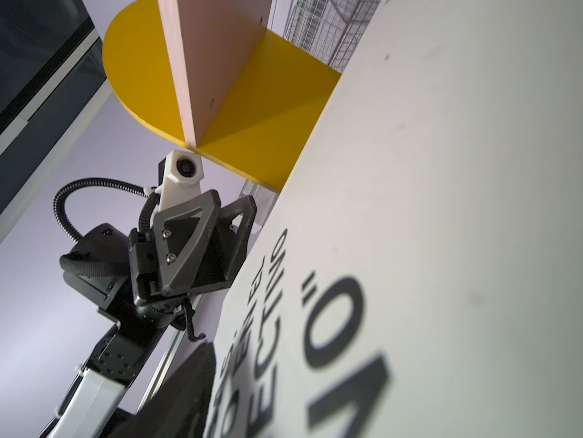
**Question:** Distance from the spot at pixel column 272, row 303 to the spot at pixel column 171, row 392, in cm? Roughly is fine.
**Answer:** The distance is about 4 centimeters.

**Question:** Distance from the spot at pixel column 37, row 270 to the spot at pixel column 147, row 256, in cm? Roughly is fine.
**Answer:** The distance is about 78 centimeters.

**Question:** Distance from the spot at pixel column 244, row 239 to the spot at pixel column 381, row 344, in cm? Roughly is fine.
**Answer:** The distance is about 17 centimeters.

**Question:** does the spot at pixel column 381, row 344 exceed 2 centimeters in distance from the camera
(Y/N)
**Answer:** Y.

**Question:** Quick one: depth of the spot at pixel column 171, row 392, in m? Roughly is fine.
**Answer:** Roughly 0.07 meters.

